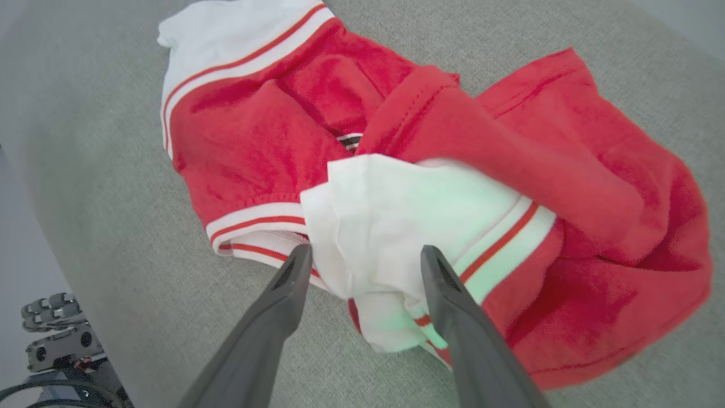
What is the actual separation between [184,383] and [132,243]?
4.25 inches

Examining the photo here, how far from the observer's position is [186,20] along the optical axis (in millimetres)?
212

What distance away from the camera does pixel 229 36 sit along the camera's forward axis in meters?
0.195

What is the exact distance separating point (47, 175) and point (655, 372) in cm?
47.1

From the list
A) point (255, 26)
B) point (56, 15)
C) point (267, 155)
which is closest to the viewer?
point (267, 155)

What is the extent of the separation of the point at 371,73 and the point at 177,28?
16.0 centimetres

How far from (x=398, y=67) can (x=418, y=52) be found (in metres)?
0.030

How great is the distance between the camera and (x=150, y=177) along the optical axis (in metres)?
0.209

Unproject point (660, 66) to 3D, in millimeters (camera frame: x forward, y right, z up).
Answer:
(187, 213, 98)

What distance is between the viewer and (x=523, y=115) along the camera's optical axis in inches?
5.93

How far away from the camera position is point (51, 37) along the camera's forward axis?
0.856 ft

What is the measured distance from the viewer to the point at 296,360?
0.564ft

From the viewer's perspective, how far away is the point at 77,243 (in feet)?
0.728

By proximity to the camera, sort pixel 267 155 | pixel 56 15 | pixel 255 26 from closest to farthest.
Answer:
pixel 267 155 → pixel 255 26 → pixel 56 15

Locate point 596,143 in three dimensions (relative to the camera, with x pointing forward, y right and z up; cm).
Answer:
(14.3, 12.3, 3.1)

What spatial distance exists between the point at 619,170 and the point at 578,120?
0.108 ft

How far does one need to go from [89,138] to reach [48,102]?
80 millimetres

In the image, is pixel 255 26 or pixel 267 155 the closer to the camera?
pixel 267 155

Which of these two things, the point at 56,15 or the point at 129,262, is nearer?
the point at 129,262

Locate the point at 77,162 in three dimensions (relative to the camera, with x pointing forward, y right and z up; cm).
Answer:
(23.0, -24.0, 3.5)

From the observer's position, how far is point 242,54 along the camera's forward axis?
18.7cm

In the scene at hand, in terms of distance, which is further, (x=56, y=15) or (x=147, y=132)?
(x=56, y=15)

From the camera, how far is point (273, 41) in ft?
0.614
